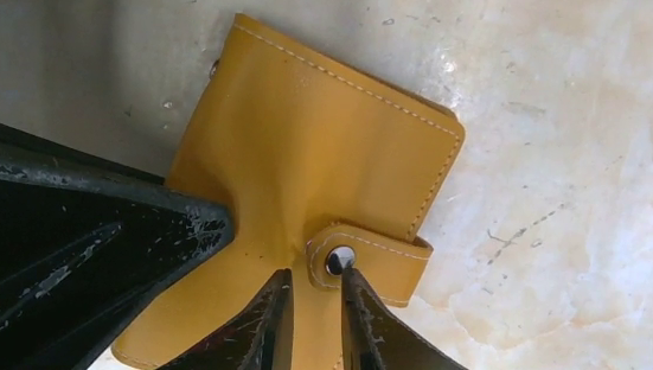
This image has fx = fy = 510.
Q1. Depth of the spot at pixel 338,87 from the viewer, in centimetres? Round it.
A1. Roughly 14 centimetres.

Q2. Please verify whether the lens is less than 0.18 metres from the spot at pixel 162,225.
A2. yes

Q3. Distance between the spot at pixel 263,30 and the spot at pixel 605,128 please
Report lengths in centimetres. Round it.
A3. 12 centimetres or so.

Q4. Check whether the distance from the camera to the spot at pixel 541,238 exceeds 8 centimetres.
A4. yes

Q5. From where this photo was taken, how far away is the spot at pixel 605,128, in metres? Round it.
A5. I'd say 0.17 metres.

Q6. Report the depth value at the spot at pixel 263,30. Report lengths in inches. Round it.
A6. Estimated at 5 inches.

